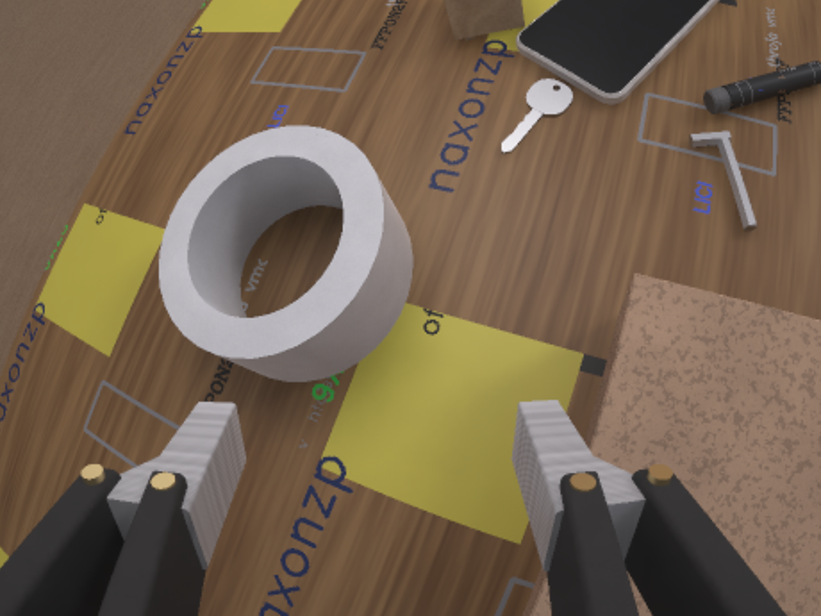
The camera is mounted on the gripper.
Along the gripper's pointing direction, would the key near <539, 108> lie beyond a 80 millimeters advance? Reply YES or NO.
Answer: YES
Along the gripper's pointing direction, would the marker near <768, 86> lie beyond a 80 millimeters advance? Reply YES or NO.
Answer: YES
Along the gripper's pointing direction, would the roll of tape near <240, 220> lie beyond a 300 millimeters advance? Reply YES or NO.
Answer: NO
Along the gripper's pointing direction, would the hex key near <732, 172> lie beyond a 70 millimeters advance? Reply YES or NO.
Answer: YES
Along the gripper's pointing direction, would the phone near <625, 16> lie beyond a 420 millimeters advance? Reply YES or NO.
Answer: NO
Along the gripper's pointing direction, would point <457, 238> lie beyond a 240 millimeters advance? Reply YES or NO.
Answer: NO
